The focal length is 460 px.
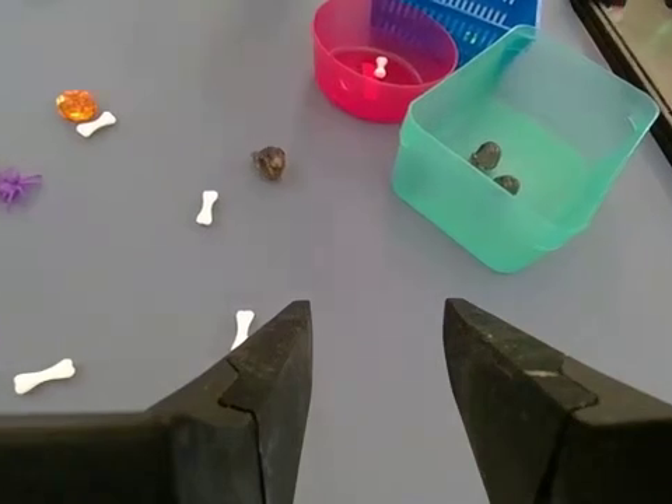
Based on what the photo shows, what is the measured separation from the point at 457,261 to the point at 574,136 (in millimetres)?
183

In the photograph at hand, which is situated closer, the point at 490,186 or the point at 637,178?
the point at 490,186

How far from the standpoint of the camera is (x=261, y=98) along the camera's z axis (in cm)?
35.3

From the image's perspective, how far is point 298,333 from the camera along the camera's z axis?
86mm

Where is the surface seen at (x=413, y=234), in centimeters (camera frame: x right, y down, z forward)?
(5.3, -1.2, 31.0)

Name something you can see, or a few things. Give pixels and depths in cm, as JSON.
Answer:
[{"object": "pink bowl", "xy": [385, 63], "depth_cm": 39.8}, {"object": "teal bin", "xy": [524, 147], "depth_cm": 38.5}]

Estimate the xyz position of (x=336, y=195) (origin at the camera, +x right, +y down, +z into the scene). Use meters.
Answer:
(0.000, -0.039, 0.316)

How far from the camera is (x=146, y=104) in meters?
0.326

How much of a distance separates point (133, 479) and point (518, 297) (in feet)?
0.979

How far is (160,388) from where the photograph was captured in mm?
226

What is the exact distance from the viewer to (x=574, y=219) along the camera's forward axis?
282 millimetres

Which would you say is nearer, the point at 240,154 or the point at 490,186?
the point at 490,186

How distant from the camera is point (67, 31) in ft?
1.152

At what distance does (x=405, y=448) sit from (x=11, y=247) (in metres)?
0.240

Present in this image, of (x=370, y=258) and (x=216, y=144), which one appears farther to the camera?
(x=216, y=144)

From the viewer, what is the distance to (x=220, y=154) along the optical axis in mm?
314

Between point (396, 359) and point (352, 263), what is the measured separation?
65mm

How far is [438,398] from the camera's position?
252mm
